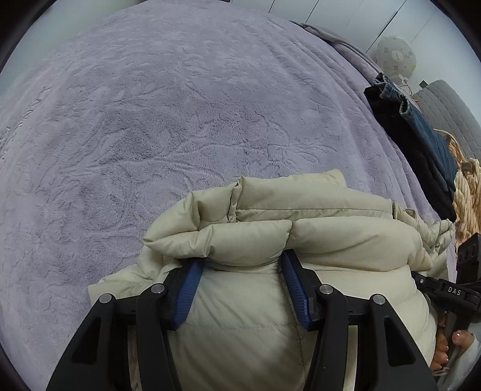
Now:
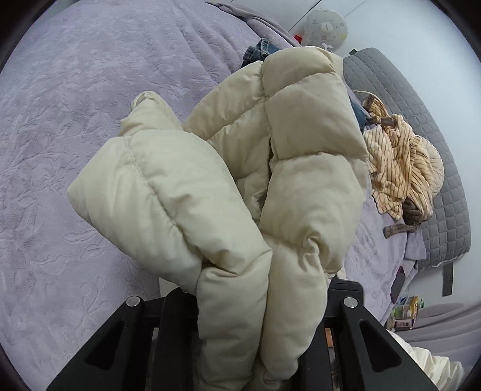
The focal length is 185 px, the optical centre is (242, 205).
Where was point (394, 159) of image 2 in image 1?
[472, 207]
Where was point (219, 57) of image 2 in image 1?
[347, 86]
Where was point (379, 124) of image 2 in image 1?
[460, 169]
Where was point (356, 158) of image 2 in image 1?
moved
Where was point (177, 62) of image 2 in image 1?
[322, 82]
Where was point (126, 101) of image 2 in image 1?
[295, 115]
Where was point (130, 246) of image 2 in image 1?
moved
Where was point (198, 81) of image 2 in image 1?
[354, 113]
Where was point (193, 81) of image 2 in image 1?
[350, 112]
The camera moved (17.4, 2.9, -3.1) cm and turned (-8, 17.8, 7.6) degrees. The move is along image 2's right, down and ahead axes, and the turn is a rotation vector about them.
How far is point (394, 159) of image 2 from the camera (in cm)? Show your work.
In image 1: (472, 207)
Lens distortion: too large to triangulate
Depth by eye ≈ 59.7 cm
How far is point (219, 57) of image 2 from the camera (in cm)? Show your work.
In image 1: (347, 86)
Lens distortion: too large to triangulate
Depth by eye ≈ 37.5 cm
